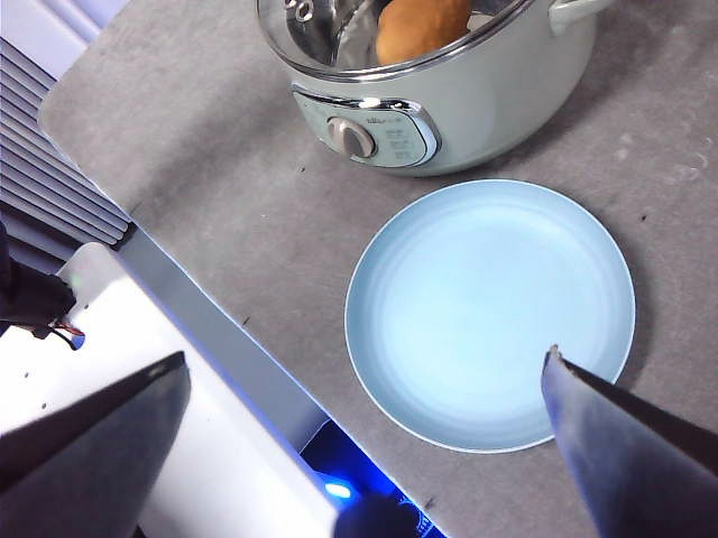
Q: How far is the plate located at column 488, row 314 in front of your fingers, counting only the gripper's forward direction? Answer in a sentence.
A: Looking down the gripper's axis, the fingertips are behind the plate located at column 488, row 314 by 0.220 meters.
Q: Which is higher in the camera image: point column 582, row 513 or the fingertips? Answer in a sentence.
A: In the camera image, the fingertips appear higher than point column 582, row 513.
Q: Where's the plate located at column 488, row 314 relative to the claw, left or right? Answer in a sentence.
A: Horizontally, the plate located at column 488, row 314 is offset from the gripper to the right.
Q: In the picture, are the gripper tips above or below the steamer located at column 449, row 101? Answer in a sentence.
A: In the picture, the gripper tips are below the steamer located at column 449, row 101.
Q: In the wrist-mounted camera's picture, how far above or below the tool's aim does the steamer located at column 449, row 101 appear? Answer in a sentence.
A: Looking through the wrist camera, the vertical separation between the gripper's forward line and the steamer located at column 449, row 101 is 0.053 meters up.
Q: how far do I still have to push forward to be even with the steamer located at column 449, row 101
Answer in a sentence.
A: Projected onto the approach axis, the distance from the fingertips to the steamer located at column 449, row 101 comes to 0.243 meters.
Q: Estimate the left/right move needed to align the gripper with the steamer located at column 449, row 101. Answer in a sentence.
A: The lateral move that lines the hand up with the steamer located at column 449, row 101 is 0.055 meters right.
